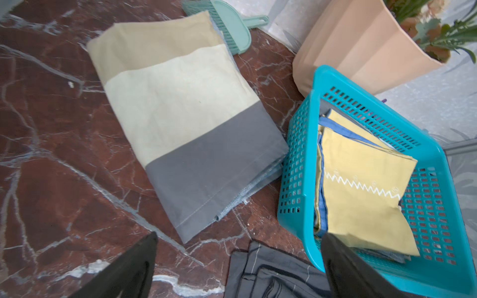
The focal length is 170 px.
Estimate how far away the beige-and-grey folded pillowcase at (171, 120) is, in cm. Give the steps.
Actual size ≈ 19.5 cm
Edge pixels: (130, 145), (243, 77)
Size in the image = √((243 - 130)² + (145 - 77)²) = 132 px
Distance from the camera = focal length · actual size / size in the image = 170 · 19.5 / 132 = 25.1 cm
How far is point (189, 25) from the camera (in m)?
0.264
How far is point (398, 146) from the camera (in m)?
0.353
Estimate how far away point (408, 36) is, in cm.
21.1
